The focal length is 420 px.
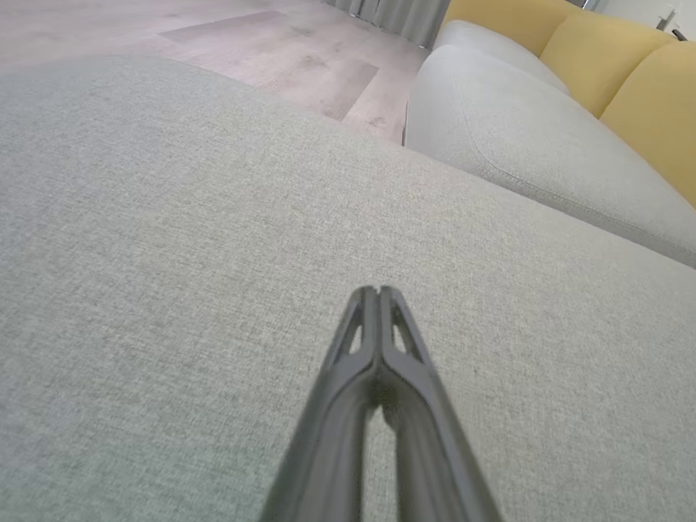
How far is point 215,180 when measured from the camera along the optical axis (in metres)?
0.248

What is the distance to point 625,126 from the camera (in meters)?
1.261

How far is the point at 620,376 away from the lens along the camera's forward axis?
221 millimetres

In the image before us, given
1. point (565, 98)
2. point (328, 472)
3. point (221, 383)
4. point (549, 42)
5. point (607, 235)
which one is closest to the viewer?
point (328, 472)

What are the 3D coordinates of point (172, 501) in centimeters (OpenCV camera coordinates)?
(-5.3, 7.3, 12.6)

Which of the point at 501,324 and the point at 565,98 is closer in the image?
the point at 501,324

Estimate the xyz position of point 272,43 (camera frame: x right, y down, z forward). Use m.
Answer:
(-0.337, -0.974, 1.876)

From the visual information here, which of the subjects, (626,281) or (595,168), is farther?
(595,168)

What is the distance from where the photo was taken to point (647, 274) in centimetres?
34.3

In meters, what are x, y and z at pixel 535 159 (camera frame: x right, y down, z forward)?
(0.287, -0.156, 0.622)

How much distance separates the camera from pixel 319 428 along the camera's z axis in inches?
2.56

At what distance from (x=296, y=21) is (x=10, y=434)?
8.645 ft

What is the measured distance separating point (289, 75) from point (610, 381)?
5.379 feet

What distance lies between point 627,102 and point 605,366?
4.801ft

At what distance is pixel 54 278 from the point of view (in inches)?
6.65

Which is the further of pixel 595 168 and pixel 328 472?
pixel 595 168

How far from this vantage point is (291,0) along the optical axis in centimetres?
283.6

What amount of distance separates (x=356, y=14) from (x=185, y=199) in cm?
357.9

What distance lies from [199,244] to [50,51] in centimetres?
127.7

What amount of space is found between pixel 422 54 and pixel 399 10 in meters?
0.461

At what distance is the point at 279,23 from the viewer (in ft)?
7.282

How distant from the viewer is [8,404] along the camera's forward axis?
13.2cm

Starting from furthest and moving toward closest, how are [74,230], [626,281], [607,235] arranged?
[607,235], [626,281], [74,230]
